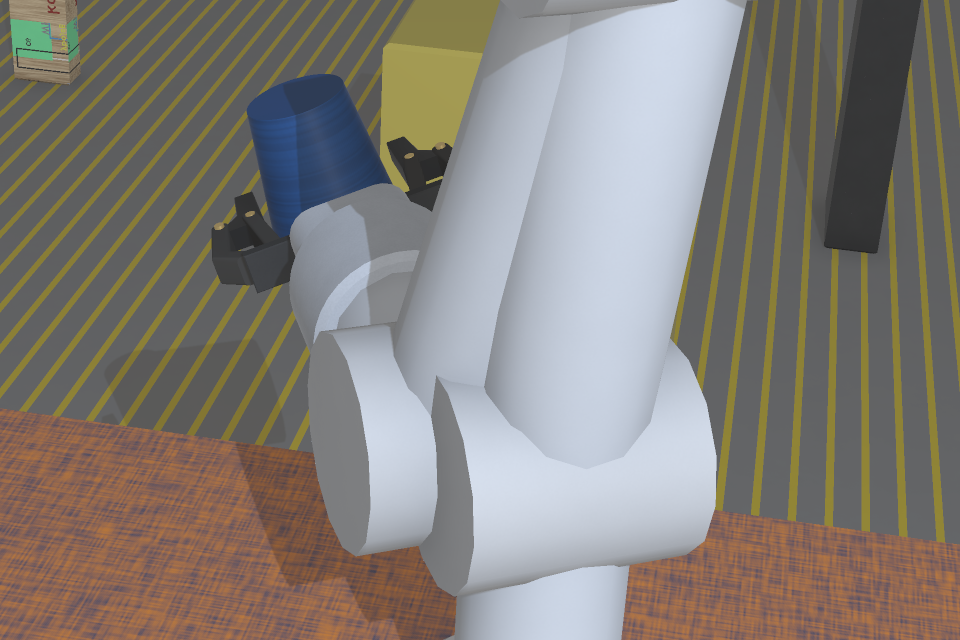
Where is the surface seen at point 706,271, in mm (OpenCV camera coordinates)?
(302, -65, 2494)

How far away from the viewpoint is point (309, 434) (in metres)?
2.10

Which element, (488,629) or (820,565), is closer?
(488,629)

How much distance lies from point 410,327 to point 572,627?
11.8 cm

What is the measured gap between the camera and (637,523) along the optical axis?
0.61 meters

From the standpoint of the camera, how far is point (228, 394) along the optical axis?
216.0 cm

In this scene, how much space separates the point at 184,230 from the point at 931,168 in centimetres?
112.9

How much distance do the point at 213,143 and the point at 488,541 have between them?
224.4 centimetres

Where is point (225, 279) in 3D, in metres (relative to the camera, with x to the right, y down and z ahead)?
(-0.112, -0.018, 0.822)

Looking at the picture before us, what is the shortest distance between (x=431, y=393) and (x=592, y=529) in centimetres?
6.8

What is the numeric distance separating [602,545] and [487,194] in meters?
0.13

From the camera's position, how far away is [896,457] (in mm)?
2116

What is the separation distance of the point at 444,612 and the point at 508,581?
17.8cm

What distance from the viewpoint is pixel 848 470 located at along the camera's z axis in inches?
82.17

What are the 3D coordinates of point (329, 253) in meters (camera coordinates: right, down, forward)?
(-0.059, -0.026, 0.729)

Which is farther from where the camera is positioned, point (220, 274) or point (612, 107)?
point (220, 274)

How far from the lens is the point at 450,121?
5.174ft

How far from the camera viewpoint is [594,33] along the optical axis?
1.645 feet

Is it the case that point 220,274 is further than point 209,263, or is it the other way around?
point 209,263

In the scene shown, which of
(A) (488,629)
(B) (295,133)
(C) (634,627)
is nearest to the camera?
(A) (488,629)

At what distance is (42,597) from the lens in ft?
2.56

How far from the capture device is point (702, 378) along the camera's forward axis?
7.373 ft

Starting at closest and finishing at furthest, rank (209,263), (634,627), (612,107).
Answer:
(612,107), (634,627), (209,263)
